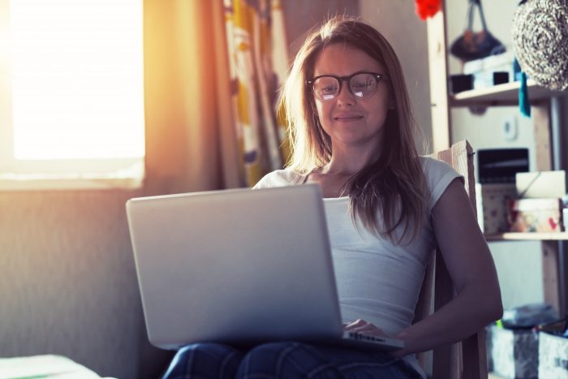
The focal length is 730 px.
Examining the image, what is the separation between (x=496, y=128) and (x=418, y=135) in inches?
38.8

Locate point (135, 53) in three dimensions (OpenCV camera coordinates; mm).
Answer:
(-563, -518, 2779)

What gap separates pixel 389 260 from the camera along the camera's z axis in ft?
4.32

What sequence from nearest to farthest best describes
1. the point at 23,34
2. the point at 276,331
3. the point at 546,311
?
the point at 276,331 → the point at 546,311 → the point at 23,34

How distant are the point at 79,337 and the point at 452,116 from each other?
1547 mm

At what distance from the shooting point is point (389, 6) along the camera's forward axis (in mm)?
2824

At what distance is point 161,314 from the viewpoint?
1070mm

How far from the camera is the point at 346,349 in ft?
3.46

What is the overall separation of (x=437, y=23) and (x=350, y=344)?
143 cm

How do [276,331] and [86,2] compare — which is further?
[86,2]

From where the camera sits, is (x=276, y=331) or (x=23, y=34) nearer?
(x=276, y=331)

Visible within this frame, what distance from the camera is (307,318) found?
0.98m

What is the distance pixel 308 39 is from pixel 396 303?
1.96 ft

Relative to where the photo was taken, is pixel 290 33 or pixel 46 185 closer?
pixel 46 185

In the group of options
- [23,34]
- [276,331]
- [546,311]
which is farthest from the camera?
[23,34]

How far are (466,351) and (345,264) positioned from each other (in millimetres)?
257

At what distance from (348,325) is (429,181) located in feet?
1.11

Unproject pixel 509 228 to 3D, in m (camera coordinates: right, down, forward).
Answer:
(0.67, 0.12, 2.16)

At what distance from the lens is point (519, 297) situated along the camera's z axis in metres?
2.52

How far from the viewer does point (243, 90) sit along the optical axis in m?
2.77

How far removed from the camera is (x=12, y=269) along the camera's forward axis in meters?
2.35

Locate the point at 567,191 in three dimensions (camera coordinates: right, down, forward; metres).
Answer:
(0.87, 0.01, 2.25)

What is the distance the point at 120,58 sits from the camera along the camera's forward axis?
2770 millimetres
